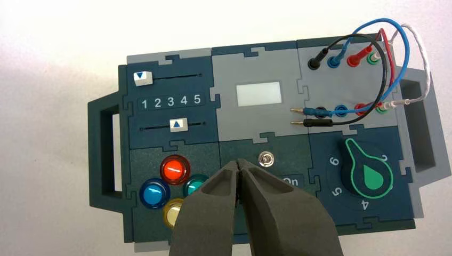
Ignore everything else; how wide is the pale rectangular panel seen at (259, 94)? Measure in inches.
Just about 1.0 in.

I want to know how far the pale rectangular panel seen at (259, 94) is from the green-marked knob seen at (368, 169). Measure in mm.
Best guess: 139 mm.

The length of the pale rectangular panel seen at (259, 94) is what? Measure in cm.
My estimate is 5.0 cm.

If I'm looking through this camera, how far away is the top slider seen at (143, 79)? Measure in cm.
It's about 25.1 cm away.

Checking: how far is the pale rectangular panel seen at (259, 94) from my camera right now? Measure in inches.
That's 10.2 in.

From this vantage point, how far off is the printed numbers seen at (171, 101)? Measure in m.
Around 0.261 m.

